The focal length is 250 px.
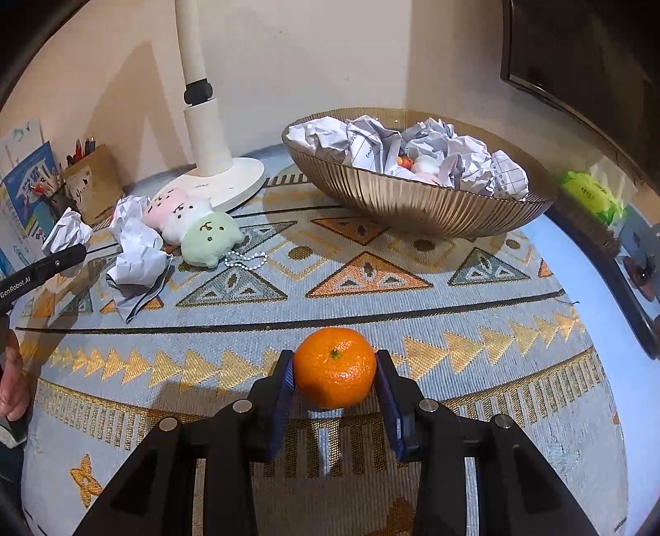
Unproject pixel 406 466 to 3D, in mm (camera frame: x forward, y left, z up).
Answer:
(97, -35, -84)

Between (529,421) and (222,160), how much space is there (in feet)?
1.273

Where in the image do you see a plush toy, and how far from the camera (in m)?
(193, 227), 0.178 m

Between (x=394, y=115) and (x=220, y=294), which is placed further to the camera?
(x=394, y=115)

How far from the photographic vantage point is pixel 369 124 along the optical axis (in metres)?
0.144

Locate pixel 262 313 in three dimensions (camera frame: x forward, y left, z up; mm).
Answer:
(158, 45, -14)

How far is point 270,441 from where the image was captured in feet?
0.209

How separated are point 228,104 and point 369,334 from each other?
35.3 centimetres

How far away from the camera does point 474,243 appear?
0.200 m

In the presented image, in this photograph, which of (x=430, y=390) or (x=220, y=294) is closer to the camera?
(x=430, y=390)

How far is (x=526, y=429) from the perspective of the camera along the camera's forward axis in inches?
3.84

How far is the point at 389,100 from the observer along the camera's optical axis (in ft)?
0.922

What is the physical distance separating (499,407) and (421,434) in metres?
0.083

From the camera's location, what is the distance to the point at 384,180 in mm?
129

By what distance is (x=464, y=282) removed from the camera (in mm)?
170

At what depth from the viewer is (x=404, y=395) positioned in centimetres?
8.2

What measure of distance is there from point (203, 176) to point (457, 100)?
38.3cm

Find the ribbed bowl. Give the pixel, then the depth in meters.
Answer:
(412, 206), 0.143 meters

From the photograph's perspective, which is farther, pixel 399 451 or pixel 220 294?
pixel 220 294
